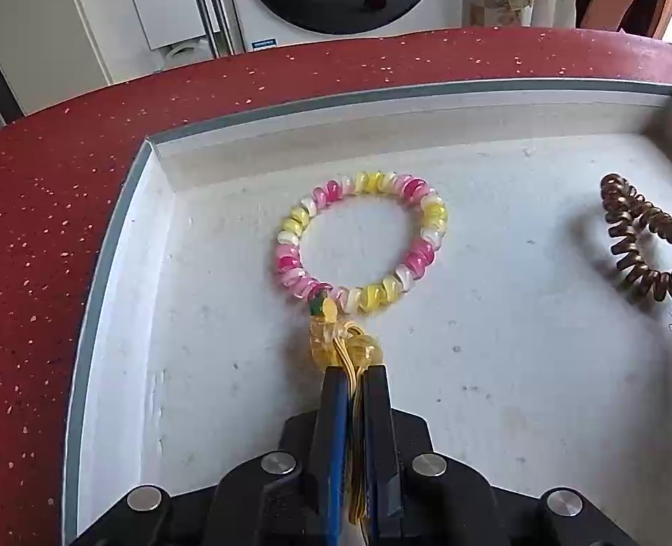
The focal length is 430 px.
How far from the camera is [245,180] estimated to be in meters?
0.200

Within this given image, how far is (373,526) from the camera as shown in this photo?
65 millimetres

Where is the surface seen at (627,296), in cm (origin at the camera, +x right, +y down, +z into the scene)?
(11.1, 0.9, 13.8)

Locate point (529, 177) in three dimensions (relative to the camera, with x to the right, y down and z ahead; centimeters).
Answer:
(8.9, -4.4, 18.1)

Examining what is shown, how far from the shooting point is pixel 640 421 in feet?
0.363

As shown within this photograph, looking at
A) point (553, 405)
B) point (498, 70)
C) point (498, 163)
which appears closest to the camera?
point (553, 405)

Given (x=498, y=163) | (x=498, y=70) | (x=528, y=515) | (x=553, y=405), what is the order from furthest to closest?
(x=498, y=70)
(x=498, y=163)
(x=553, y=405)
(x=528, y=515)

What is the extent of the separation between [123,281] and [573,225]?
0.594ft

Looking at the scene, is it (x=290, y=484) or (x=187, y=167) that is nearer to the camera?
(x=290, y=484)

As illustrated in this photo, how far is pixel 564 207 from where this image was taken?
0.168 meters

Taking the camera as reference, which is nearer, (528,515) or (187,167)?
(528,515)

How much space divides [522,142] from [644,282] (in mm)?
97

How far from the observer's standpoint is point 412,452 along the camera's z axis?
0.080 m

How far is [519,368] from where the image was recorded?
0.426 feet

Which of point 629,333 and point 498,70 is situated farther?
point 498,70

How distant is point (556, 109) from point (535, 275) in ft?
0.319

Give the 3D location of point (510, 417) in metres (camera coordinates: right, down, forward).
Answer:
(0.054, 0.045, 0.121)

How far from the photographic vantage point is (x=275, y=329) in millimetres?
152

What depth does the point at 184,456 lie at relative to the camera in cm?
12.8

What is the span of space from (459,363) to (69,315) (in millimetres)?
169

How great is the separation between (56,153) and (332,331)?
10.55 inches

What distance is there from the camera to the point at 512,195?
17.5 cm

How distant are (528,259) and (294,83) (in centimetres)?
18.9
